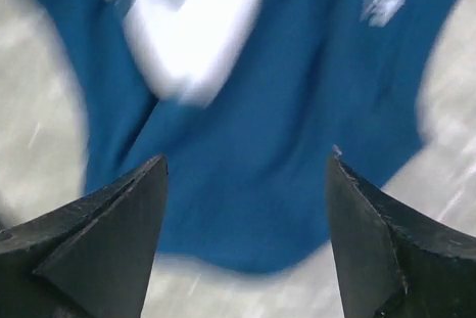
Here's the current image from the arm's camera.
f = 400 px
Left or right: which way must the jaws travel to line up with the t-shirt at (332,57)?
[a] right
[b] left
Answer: [a]
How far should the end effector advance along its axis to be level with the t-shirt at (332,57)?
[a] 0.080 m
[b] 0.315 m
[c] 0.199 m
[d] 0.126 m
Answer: [d]
